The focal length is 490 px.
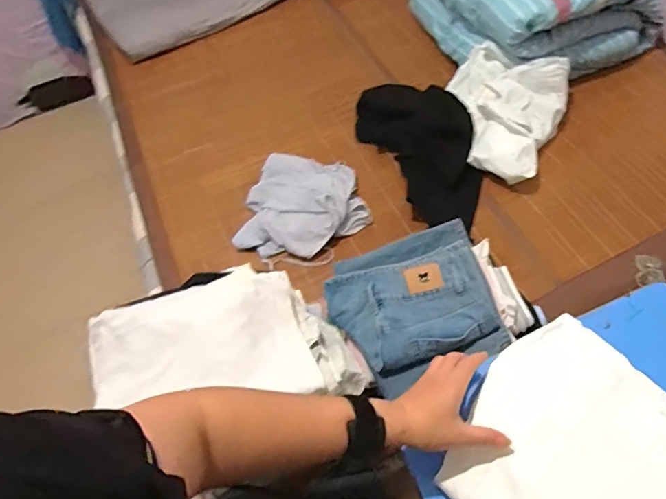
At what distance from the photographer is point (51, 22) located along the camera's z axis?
209.0 cm

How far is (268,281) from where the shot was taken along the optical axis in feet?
2.56

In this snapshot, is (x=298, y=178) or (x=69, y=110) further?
(x=69, y=110)

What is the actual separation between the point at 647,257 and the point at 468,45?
0.72 metres

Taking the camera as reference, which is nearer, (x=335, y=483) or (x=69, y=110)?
(x=335, y=483)

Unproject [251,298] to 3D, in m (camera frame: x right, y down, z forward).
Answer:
(-0.114, 0.072, 0.733)

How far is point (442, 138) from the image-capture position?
1.23 meters

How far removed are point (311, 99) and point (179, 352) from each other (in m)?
0.97

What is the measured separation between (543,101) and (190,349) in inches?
38.69

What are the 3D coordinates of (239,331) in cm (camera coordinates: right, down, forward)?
(-12.4, 11.3, 69.8)

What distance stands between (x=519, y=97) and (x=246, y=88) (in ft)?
2.65

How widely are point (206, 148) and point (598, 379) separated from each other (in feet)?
3.80

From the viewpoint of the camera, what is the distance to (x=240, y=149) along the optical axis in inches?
53.91

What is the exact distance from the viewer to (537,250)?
103.8 cm

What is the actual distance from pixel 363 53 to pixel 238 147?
508 mm

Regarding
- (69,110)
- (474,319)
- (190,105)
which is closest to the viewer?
(474,319)

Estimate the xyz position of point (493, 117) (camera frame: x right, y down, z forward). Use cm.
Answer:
(39.8, -33.0, 117.0)

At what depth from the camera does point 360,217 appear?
115.6 cm

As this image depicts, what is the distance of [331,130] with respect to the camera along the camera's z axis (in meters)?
1.37

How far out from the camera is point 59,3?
198.9 centimetres

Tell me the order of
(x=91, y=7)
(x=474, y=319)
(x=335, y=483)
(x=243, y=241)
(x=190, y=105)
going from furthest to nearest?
(x=91, y=7) > (x=190, y=105) > (x=243, y=241) > (x=474, y=319) > (x=335, y=483)

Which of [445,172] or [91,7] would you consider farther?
[91,7]

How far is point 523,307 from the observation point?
0.89 meters
